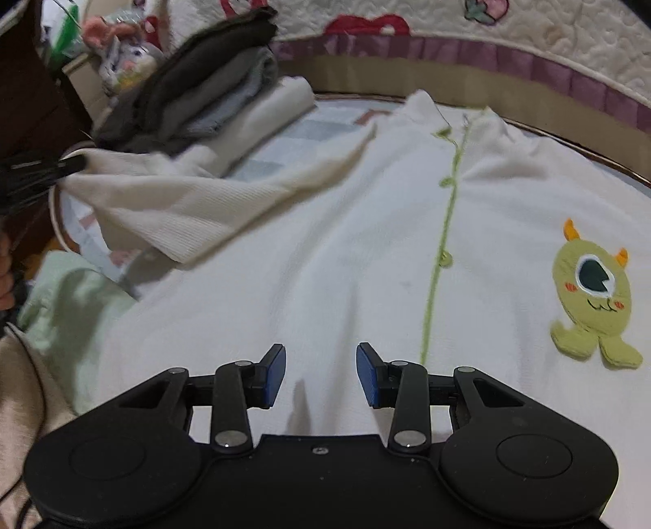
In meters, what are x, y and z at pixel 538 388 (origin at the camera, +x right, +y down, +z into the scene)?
(0.153, 0.075, 0.162)

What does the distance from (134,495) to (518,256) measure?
0.933 ft

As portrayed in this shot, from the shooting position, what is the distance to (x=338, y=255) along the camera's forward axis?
0.890 ft

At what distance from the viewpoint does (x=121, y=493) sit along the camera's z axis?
3.4cm

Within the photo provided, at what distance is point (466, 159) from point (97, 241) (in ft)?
1.909

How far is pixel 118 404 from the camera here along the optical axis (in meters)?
0.063

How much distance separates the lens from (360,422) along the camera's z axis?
182 mm

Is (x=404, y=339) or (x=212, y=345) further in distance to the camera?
(x=212, y=345)

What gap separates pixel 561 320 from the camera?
18.3 cm

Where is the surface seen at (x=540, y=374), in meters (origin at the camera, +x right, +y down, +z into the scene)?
(0.158, 0.067, 0.167)

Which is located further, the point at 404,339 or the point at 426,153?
the point at 426,153

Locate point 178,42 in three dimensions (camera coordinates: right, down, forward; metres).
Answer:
(-0.388, -0.657, 0.568)

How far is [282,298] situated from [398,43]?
1.527 feet

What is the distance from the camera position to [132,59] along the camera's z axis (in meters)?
0.552

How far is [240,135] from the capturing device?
0.417 metres

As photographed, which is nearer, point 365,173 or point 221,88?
point 365,173

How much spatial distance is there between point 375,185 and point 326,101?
33.8cm

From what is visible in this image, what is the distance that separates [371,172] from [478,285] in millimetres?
185

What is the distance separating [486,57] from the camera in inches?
12.35

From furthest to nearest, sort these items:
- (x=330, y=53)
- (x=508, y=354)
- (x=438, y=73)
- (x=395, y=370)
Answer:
(x=330, y=53) > (x=438, y=73) > (x=508, y=354) > (x=395, y=370)

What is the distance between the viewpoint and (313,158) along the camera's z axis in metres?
0.377

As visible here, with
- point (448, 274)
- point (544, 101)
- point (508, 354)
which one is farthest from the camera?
point (544, 101)

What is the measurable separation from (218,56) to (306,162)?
0.774 ft
